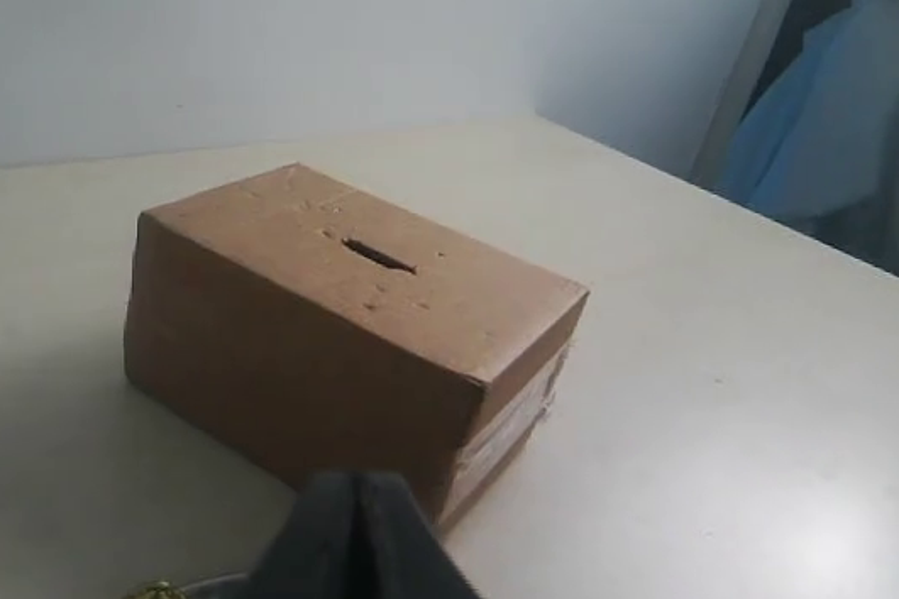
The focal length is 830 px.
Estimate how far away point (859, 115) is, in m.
1.610
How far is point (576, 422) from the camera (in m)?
0.512
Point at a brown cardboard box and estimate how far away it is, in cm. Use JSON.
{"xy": [317, 324], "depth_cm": 36.9}
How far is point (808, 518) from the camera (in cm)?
47.1
